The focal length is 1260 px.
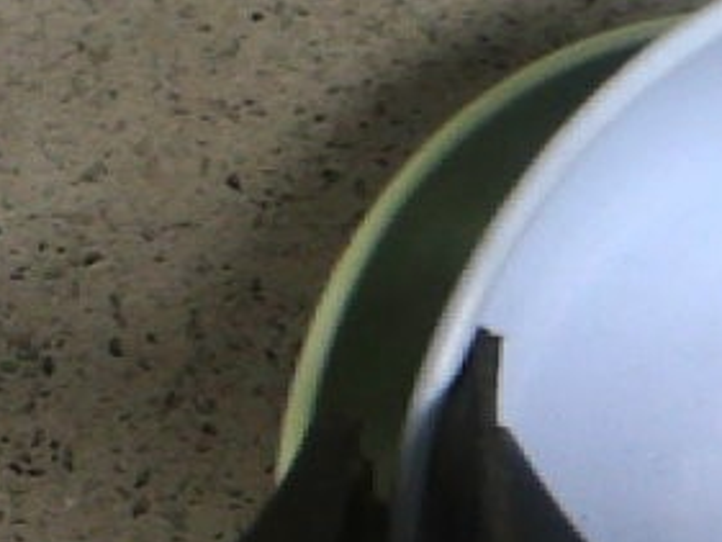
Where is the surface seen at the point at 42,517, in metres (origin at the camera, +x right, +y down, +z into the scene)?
(-0.048, 0.037, 0.196)

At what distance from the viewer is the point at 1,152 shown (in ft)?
0.669

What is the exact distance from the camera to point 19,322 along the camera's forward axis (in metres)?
0.200

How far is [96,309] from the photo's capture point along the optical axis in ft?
0.664

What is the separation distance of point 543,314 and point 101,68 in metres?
0.091

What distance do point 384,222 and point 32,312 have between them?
67 millimetres

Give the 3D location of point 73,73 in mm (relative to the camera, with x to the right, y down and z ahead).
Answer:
(-47, -32, 208)

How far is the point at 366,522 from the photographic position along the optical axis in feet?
0.363

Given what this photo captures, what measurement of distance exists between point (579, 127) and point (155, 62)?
102mm

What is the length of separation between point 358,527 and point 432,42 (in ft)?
0.422

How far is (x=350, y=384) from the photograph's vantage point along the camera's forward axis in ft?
0.542

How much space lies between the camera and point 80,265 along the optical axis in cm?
20.3

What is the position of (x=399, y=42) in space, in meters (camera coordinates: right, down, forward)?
(0.007, -0.040, 0.218)

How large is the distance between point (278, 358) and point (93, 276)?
0.032 meters

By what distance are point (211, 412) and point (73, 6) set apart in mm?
71

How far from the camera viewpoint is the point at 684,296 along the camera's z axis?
0.548 feet

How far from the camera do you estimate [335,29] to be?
21.6 centimetres

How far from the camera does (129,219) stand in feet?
0.674
